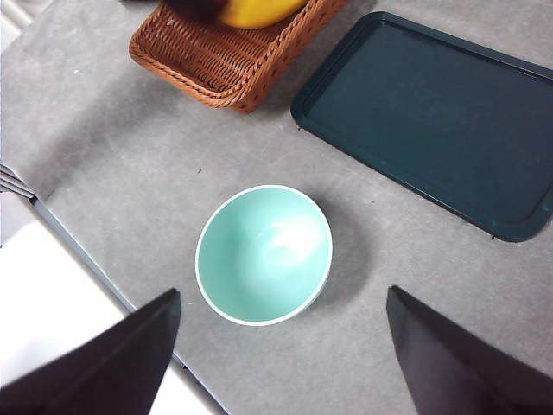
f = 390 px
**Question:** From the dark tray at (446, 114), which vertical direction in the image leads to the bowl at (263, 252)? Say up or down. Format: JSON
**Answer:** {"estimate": "down"}

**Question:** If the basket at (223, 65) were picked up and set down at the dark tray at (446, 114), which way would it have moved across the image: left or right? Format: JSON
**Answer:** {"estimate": "right"}

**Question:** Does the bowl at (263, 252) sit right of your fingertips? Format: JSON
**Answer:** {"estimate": false}

